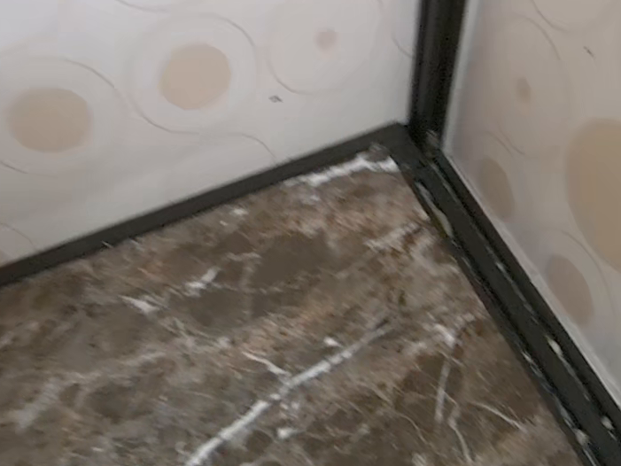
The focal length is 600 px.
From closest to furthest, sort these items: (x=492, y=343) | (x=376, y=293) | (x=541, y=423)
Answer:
(x=541, y=423) → (x=492, y=343) → (x=376, y=293)

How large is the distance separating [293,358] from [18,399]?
201 millimetres

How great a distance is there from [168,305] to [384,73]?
0.273m

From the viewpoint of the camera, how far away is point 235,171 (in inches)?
22.14

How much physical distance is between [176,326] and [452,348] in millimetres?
210

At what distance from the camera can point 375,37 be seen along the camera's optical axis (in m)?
0.516

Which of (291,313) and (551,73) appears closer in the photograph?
(551,73)

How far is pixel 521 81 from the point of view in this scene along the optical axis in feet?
1.490

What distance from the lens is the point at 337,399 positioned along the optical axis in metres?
0.421

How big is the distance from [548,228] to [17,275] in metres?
0.441

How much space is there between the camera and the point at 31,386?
0.444 m

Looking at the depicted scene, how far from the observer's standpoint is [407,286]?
0.469 m

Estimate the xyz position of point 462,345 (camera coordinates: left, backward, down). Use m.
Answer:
(-0.115, -0.437, 0.079)

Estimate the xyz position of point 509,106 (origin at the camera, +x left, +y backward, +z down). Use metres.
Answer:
(-0.164, -0.479, -0.096)

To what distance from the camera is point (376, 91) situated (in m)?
0.561

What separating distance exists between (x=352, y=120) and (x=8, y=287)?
330 millimetres

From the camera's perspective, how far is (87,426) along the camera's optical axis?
0.424 metres

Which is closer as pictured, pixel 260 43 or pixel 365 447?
pixel 365 447

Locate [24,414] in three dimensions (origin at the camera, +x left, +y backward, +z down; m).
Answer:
(0.203, -0.433, 0.122)

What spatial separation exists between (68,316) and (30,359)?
0.039 metres

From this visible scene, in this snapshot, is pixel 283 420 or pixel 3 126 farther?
pixel 3 126

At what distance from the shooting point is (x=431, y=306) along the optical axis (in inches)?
17.98

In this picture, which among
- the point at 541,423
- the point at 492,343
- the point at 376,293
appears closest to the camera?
the point at 541,423
